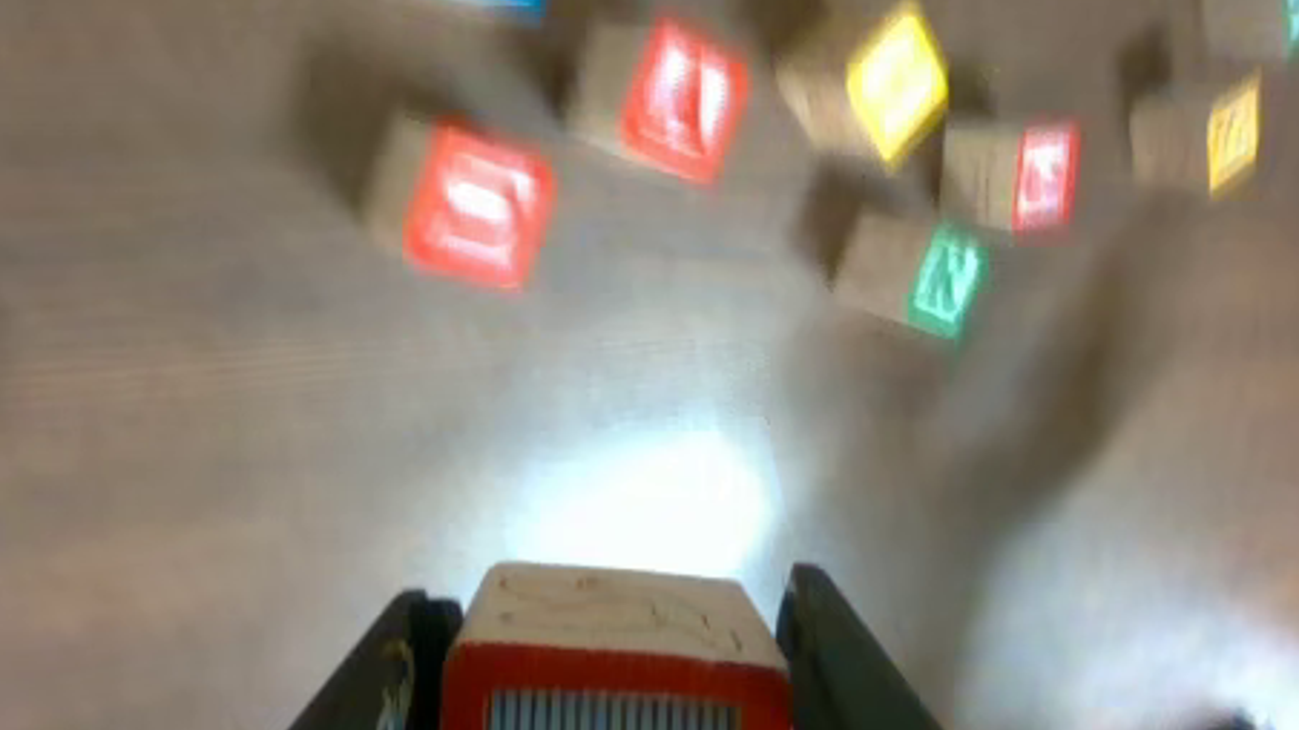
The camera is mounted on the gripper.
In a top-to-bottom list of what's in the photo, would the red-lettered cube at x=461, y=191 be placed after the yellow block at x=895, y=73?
Yes
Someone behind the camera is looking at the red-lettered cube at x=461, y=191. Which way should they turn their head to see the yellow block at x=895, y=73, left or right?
Right
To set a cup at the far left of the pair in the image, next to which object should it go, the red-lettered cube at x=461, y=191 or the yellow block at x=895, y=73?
The red-lettered cube
